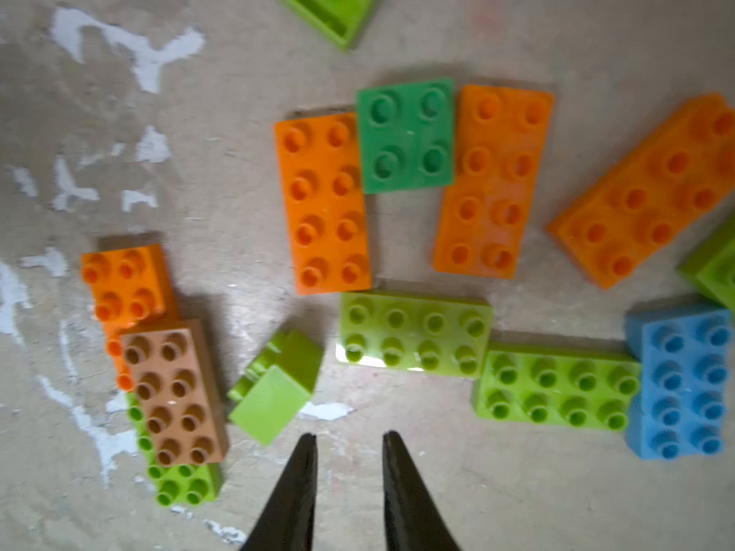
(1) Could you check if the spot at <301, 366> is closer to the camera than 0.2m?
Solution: yes
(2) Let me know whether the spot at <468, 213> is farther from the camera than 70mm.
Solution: yes
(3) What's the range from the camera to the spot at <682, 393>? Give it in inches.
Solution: 5.6in
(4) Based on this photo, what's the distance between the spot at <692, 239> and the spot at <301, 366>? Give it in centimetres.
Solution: 16.6cm
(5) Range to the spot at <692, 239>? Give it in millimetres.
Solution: 135mm
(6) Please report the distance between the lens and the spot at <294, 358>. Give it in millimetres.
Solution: 126mm
